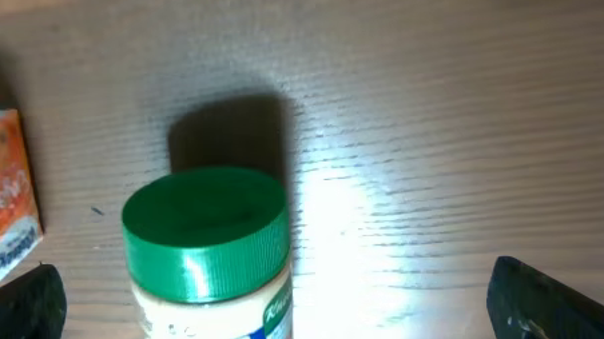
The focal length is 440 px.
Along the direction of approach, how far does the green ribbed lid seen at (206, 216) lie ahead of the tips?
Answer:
5.8 cm.
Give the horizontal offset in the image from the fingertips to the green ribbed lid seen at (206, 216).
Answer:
Left 2.2 cm.
